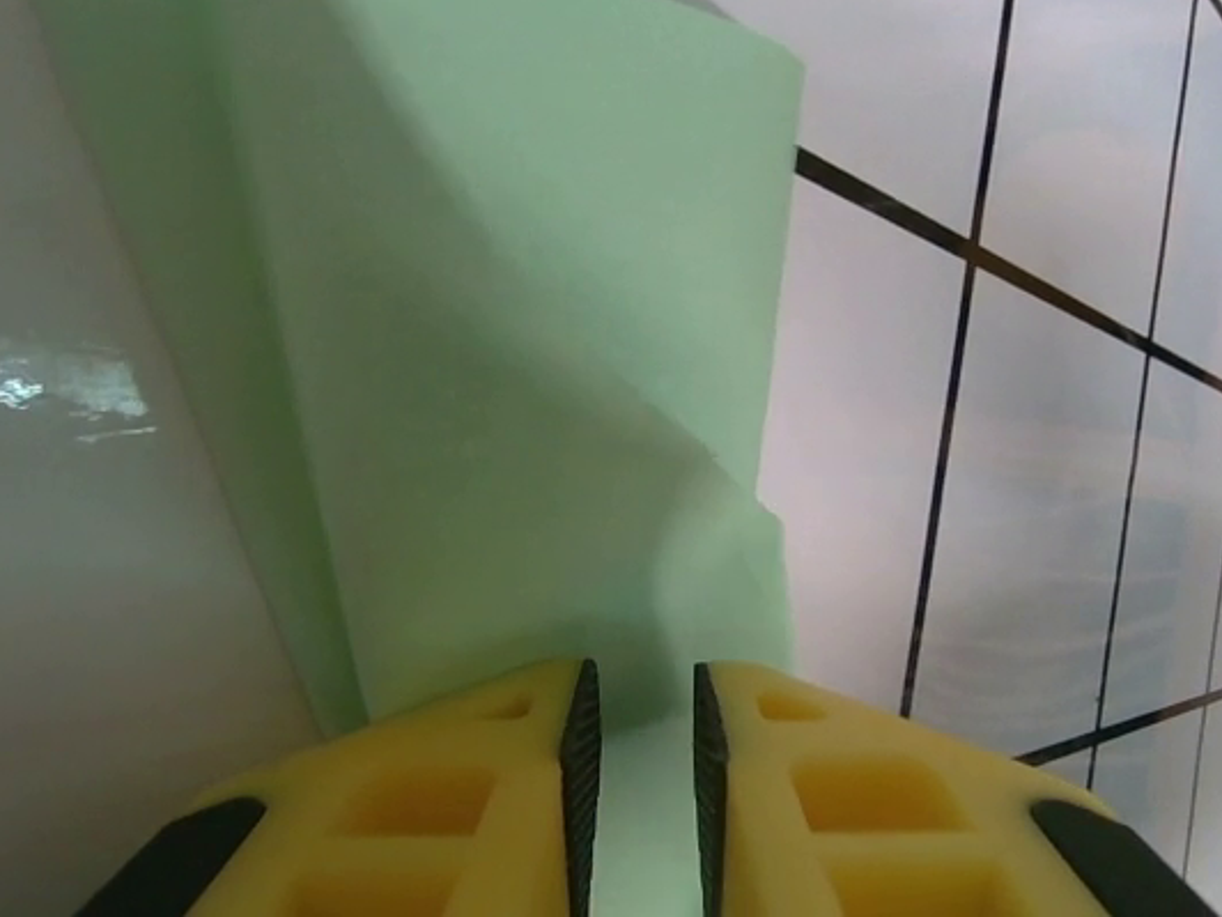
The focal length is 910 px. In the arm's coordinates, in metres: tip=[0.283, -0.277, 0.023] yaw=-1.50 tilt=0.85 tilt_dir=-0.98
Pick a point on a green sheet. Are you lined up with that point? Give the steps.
Green sheet: at (446, 191)
Where the gripper would land if lowered vertically: (568, 666)
Gap right in the picture ≈ -0.015 m
Gap up in the picture ≈ 0.051 m
Picture right, in the arm's axes = (cos(yaw), sin(yaw)) = (cos(-1.50), sin(-1.50)) = (0.071, -0.997)
Picture up, in the arm's axes = (-sin(yaw), cos(yaw)) = (0.997, 0.071)
Move = gap right × picture right + gap up × picture up = -0.015 × (0.071, -0.997) + 0.051 × (0.997, 0.071) = (0.050, 0.019) m
Target = tip + move = (0.283, -0.277) + (0.050, 0.019) = (0.333, -0.258) m
Distance to move = √(0.050² + 0.019²) = 0.053 m
Lined up (within 0.02 m)? 0.053 ≥ 0.02, so no
